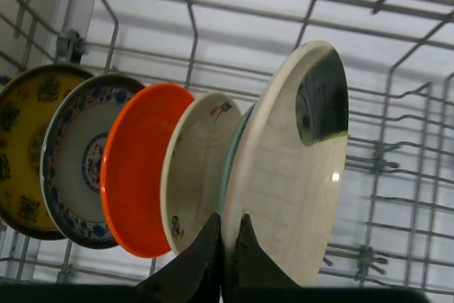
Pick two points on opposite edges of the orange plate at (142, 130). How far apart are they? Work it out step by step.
Actual size: about 13.1 cm
Edges: (128, 251), (154, 84)
Size in pixels = sqrt((154 - 128)^2 + (251 - 84)^2) = 169 px
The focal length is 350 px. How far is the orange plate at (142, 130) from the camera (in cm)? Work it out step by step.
Distance = focal length * actual size / size in pixels = 350 * 13.1 / 169 = 27.1 cm
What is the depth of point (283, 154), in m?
0.19
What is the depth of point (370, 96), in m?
0.42
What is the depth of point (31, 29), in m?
0.34
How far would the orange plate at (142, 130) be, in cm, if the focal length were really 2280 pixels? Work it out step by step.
Distance = focal length * actual size / size in pixels = 2280 * 13.1 / 169 = 176.7 cm
